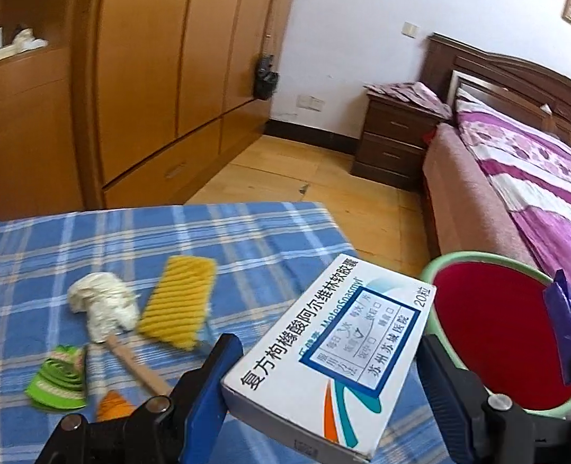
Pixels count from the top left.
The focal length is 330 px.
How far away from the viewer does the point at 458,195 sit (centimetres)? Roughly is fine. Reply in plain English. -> Seen from the camera, the point at 458,195 lies at a depth of 109 centimetres.
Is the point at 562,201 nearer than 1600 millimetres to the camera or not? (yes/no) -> Yes
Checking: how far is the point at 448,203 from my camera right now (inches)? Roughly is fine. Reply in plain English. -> Along the camera's viewing axis, the point at 448,203 is 46 inches out.
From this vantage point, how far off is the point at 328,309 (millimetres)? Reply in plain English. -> In this image, the depth of the point at 328,309 is roughly 115 millimetres.
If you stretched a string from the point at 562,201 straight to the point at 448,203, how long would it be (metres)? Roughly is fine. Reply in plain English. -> The point at 448,203 lies at a distance from the point at 562,201 of about 0.49 metres.
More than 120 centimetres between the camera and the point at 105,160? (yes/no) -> No
